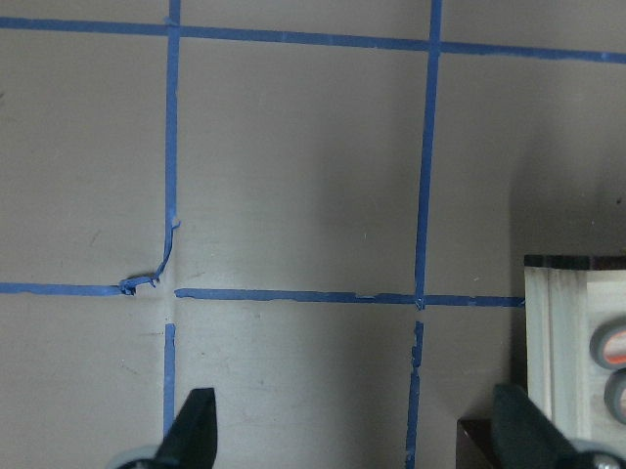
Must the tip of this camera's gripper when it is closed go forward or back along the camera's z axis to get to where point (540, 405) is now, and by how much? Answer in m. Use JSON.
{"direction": "forward", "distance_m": 0.166}

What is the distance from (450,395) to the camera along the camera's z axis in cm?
45.4

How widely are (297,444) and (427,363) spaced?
152mm

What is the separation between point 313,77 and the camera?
0.423 metres

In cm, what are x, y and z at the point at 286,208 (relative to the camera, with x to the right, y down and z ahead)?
(-2.8, -2.6, 43.2)

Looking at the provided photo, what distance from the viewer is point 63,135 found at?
41.5cm

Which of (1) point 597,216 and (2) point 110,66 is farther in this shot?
(1) point 597,216

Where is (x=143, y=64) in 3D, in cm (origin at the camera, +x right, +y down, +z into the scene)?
(-15.7, -15.7, 41.4)

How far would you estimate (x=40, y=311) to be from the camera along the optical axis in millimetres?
426

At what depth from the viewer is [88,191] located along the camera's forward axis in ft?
1.379

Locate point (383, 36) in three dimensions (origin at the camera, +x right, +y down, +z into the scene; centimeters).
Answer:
(6.4, -18.7, 42.3)

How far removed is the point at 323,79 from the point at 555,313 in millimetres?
278

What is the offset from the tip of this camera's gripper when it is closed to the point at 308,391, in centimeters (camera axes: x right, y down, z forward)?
(-1.9, 9.5, 28.6)

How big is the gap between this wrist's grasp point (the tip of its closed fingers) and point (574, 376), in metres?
0.208

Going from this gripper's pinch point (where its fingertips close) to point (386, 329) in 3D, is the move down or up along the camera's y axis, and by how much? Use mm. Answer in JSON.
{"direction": "down", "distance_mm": 34}

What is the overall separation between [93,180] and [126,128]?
2.25 inches

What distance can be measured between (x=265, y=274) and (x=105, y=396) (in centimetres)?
19.4

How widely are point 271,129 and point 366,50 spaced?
0.378ft

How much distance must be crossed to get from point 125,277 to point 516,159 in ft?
1.283

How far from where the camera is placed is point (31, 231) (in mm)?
420

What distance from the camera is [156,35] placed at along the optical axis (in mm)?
412

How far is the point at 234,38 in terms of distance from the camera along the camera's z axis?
415 mm

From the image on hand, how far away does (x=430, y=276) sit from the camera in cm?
44.4

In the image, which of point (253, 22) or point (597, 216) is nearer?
point (253, 22)

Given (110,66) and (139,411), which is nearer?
(110,66)
